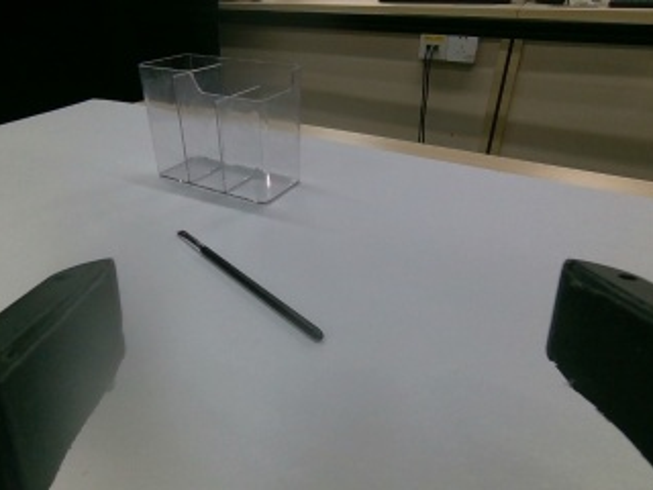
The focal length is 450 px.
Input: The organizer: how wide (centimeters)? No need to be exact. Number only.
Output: 13
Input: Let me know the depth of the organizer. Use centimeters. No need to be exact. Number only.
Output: 33
